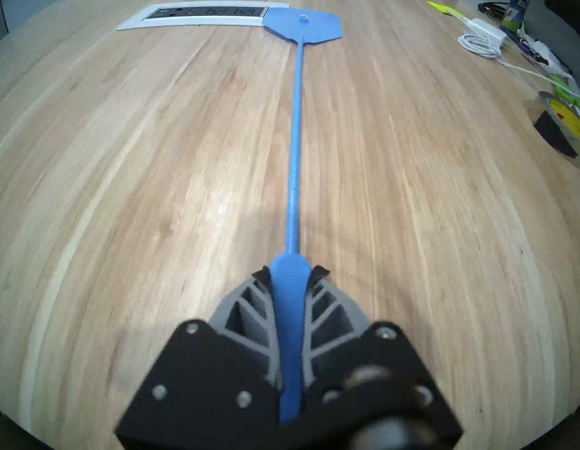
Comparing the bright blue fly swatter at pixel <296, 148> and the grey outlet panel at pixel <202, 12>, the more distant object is the grey outlet panel.
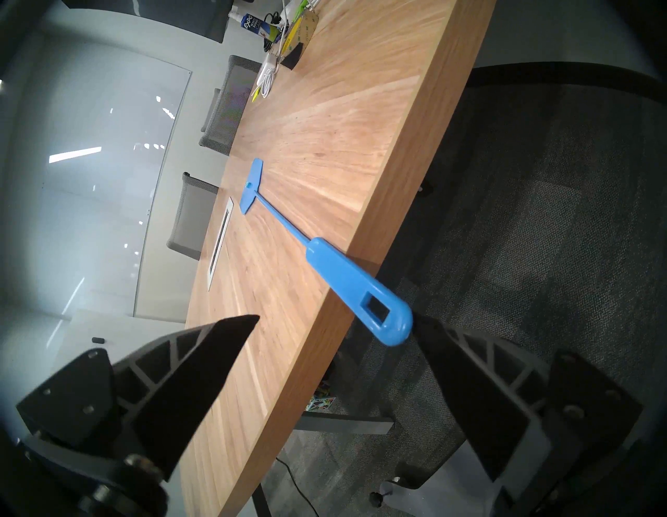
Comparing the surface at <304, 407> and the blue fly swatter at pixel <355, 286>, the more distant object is the surface at <304, 407>.
